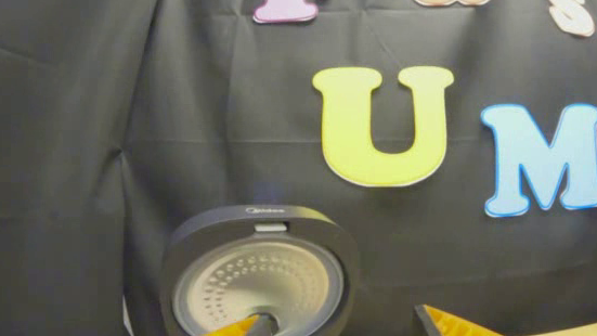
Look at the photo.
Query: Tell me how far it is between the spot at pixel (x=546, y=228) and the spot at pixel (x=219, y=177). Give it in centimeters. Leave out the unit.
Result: 83.9
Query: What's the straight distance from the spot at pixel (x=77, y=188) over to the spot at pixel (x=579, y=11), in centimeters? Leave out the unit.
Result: 154.2
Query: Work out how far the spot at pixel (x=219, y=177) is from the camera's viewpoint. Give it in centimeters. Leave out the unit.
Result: 84.6
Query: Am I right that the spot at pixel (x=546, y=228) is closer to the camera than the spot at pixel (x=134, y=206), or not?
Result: Yes
